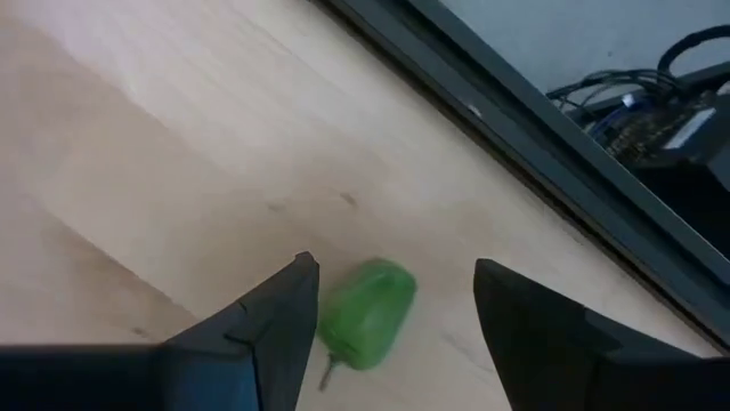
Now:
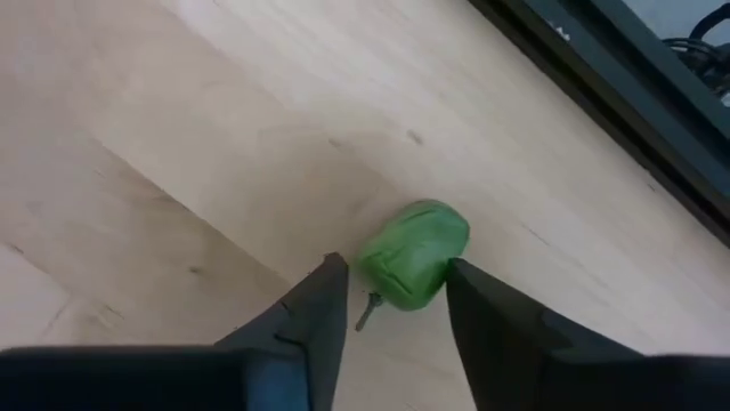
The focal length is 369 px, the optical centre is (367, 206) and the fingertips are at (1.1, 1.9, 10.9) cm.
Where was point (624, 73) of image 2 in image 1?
[533, 143]
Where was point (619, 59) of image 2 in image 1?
[528, 131]
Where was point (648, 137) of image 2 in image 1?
[564, 199]
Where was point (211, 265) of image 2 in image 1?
[154, 326]
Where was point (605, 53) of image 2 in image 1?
[513, 126]
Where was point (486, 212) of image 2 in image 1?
[429, 273]
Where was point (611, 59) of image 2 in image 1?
[520, 132]
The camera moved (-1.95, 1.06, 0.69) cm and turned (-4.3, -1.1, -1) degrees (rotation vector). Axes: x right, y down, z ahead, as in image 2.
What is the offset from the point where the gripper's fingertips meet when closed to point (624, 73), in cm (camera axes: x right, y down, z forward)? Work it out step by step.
Match in image 1: (533, 143)
Lens distortion: small
With the camera's turn undone = (533, 143) rotated by (4.3, 1.1, 1) degrees = (546, 116)
Disparity in x = 546 - 624 = -78 px
Pixels from centre = 546 - 367 = 179 px
Depth = (focal length * move right - pixels from centre * move ahead) / disparity = (369 * (-1.95) - 179 * 0.69) / (-78) = (-719.55 - 123.51) / (-78) = -843.06 / (-78) = 10.8 cm
Right of the camera = (x - centre x) * depth / focal length = (624 - 367) * 10.8 / 369 = 7.5 cm
Down from the camera = (y - centre y) * depth / focal length = (73 - 206) * 10.8 / 369 = -3.9 cm
From the fingertips = (right, down, depth) - fingertips = (7.5, -3.9, 10.8) - (1.1, 1.9, 10.9) = (6.4, -5.8, -0.1) cm
Between the fingers? no
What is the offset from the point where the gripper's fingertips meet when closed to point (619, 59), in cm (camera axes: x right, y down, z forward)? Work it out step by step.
Match in image 1: (528, 131)
Lens distortion: small
With the camera's turn undone = (528, 131) rotated by (4.3, 1.1, 1) degrees = (541, 104)
Disparity in x = 541 - 619 = -78 px
Pixels from centre = 541 - 367 = 174 px
Depth = (focal length * move right - pixels from centre * move ahead) / disparity = (369 * (-1.95) - 174 * 0.69) / (-78) = (-719.55 - 120.06) / (-78) = -839.61 / (-78) = 10.8 cm
Right of the camera ~ 7.5 cm
Down from the camera ~ -4.4 cm
From the fingertips = (right, down, depth) - fingertips = (7.5, -4.4, 10.8) - (1.1, 1.9, 10.9) = (6.4, -6.3, -0.1) cm
Between the fingers? no
